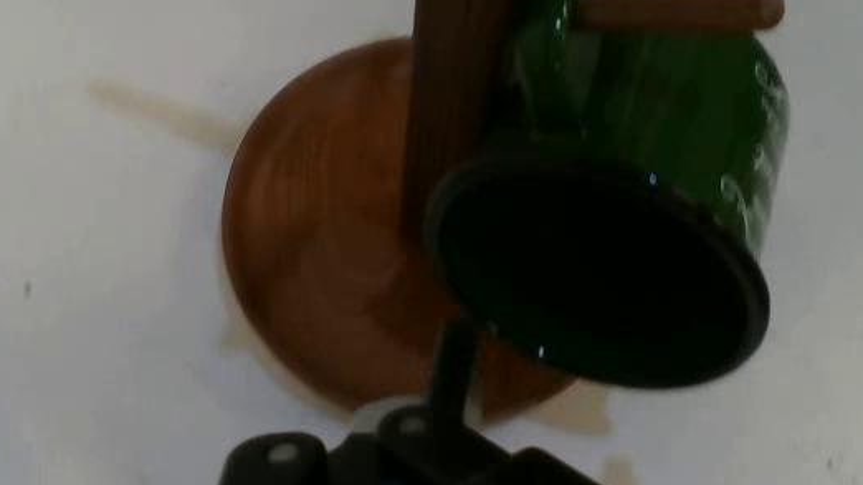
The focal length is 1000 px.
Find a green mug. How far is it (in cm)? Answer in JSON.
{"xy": [599, 234], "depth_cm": 27.8}
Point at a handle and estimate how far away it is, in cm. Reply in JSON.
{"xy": [543, 15], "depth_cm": 22.8}
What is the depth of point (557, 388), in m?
0.332
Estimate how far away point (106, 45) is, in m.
0.391
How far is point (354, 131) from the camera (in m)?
0.373
